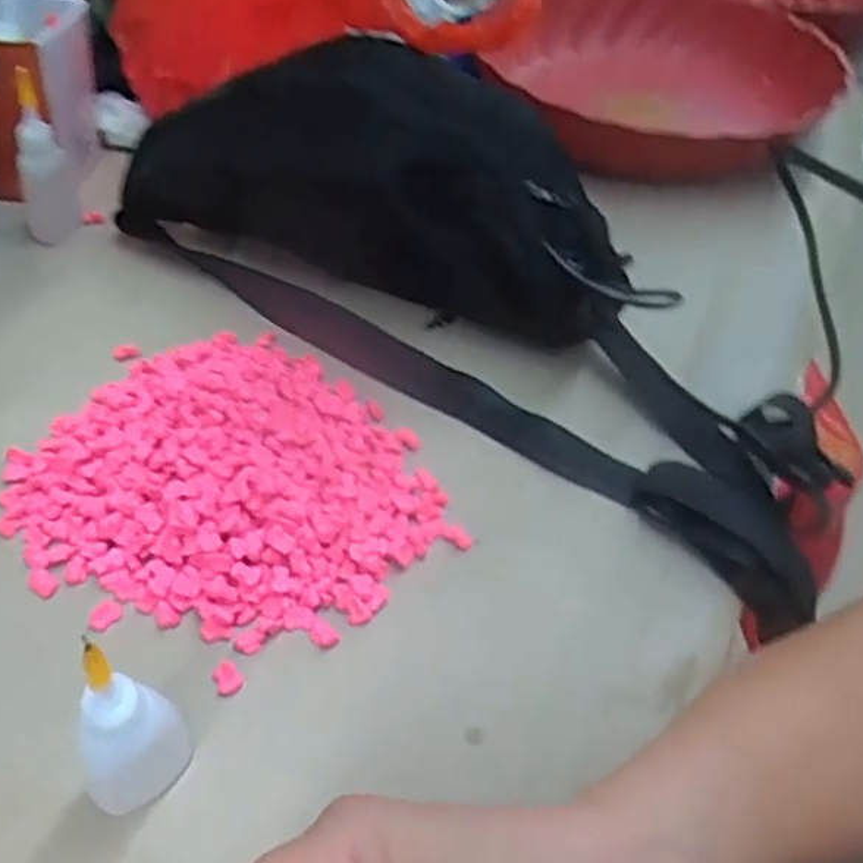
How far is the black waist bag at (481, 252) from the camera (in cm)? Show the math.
Edges: (133, 151), (820, 590)
Actual span ~ 39.4 cm
Span in the image = sqrt((820 - 133)**2 + (590 - 151)**2) = 815 px
Focal length ~ 860 px
Distance = focal length * actual span / span in the image = 860 * 39.4 / 815 = 41.6 cm
